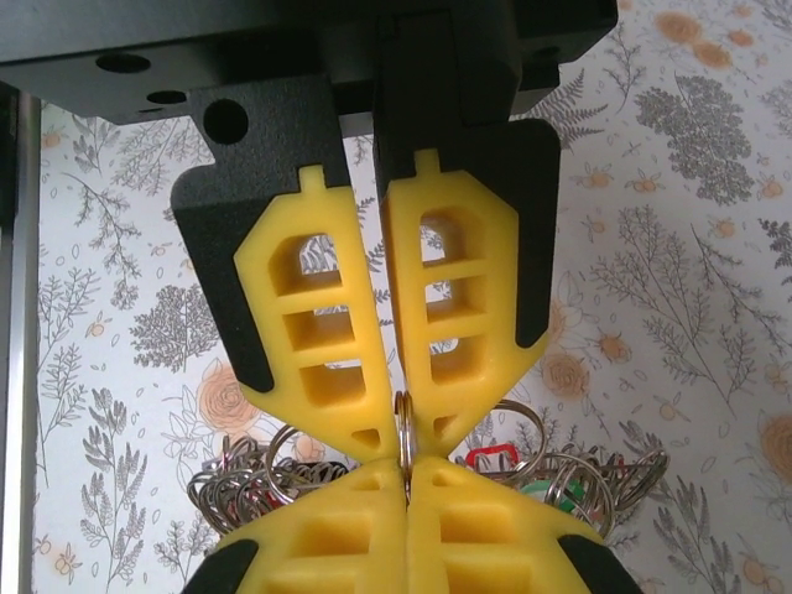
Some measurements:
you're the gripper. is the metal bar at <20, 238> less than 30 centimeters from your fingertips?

no

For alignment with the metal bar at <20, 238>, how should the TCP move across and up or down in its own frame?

left 26.3 centimeters, then down 3.2 centimeters

